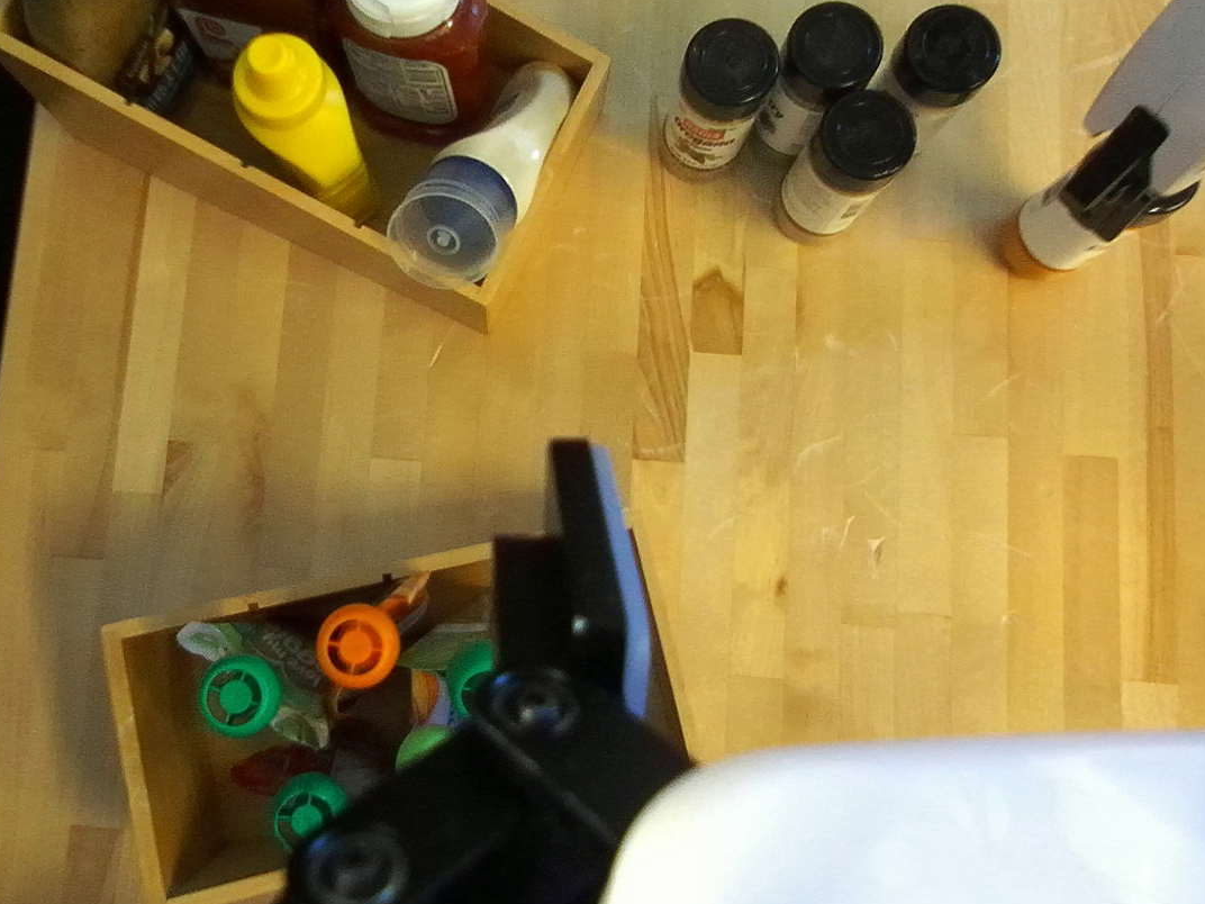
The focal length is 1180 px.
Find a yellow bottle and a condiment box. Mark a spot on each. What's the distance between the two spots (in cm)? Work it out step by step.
Yellow bottle: pixel (292, 108), depth ≈ 52.2 cm
Condiment box: pixel (196, 151), depth ≈ 57.2 cm
Offset across the image ≈ 5.4 cm
Depth offset = 57.2 − 52.2 = 5.0 cm
Total distance = √(offset across the image² + depth offset²) = √(5.4² + 5.0²) = 7.4 cm
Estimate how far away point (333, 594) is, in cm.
56.5
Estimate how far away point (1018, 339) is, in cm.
63.3
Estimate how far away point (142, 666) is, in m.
0.529
